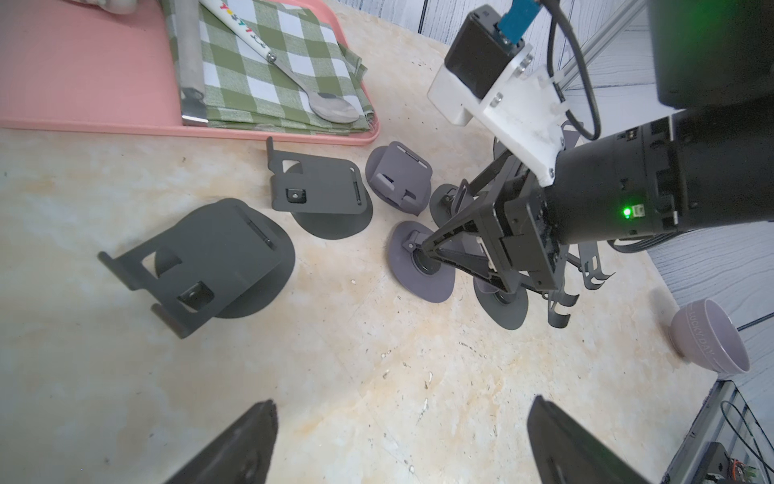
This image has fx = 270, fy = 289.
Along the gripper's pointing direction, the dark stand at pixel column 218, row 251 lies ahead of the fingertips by 10.3 cm.
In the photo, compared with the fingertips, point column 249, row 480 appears lower.
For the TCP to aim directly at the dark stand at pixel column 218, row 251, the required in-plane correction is 12.0 cm to the left and 0.8 cm up.
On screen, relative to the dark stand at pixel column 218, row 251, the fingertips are lower.
